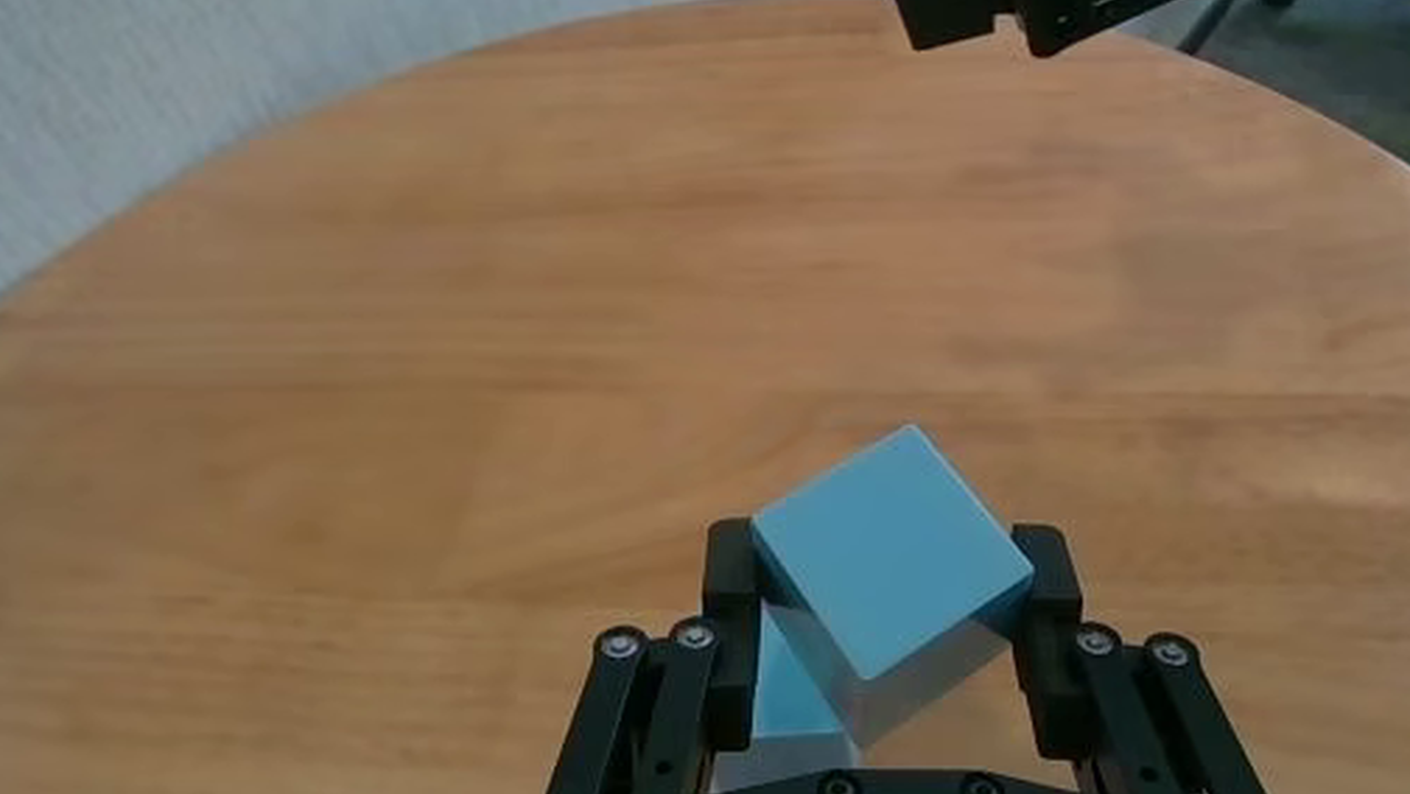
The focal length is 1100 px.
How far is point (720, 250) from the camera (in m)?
0.389
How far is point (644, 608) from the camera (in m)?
0.294
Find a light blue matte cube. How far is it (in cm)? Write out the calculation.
Pixel: (902, 580)
Edge pixels: (822, 474), (959, 678)
Apparent size = √((959 - 822)² + (678 - 474)²) = 246 px
Physical size ≈ 3.7 cm
Distance = focal length · physical size / apparent size = 1100 · 3.7 / 246 = 16.5 cm
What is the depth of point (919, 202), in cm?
39.3
